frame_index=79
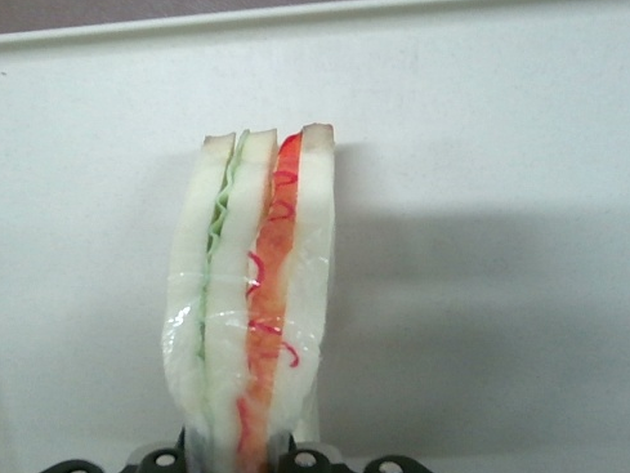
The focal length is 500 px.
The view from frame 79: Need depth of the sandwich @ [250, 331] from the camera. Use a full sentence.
The sandwich @ [250, 331] appears at a camera distance of 12.7 cm.

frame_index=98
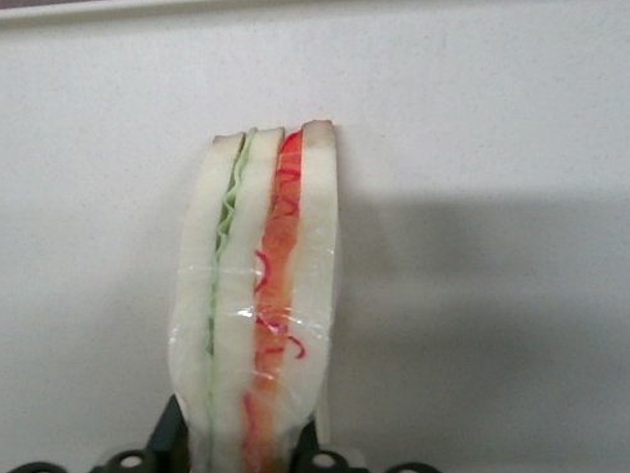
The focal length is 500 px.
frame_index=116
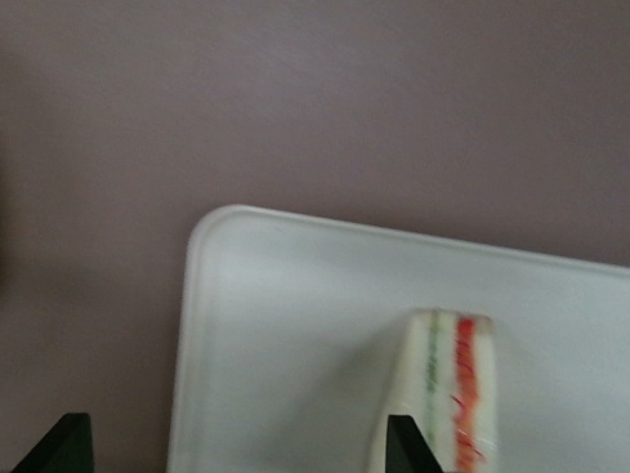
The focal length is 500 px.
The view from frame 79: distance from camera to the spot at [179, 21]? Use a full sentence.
Seen from the camera, the spot at [179, 21] lies at a depth of 20.2 cm.

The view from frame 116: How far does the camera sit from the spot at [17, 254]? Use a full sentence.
Looking through the camera, the spot at [17, 254] is about 33.0 cm away.

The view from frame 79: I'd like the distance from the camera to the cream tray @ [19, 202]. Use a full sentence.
The depth of the cream tray @ [19, 202] is 22.7 cm.

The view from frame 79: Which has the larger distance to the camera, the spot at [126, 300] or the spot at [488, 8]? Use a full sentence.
In terms of distance to the camera, between the spot at [126, 300] and the spot at [488, 8] the larger belongs to the spot at [126, 300].

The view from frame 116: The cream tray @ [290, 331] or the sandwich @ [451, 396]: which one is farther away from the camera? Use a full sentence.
In terms of distance to the camera, between the cream tray @ [290, 331] and the sandwich @ [451, 396] the larger belongs to the cream tray.

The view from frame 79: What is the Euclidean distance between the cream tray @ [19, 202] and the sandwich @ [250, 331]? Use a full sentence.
The sandwich @ [250, 331] lies at a distance from the cream tray @ [19, 202] of about 16.3 cm.

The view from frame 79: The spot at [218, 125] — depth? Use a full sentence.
Measured from the camera, the spot at [218, 125] is 21.5 cm away.

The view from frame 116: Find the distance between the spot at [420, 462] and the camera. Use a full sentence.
The distance between the lens and the spot at [420, 462] is 11.8 cm.

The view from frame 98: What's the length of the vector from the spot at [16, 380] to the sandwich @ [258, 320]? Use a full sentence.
The spot at [16, 380] and the sandwich @ [258, 320] sit about 16.2 cm from each other.

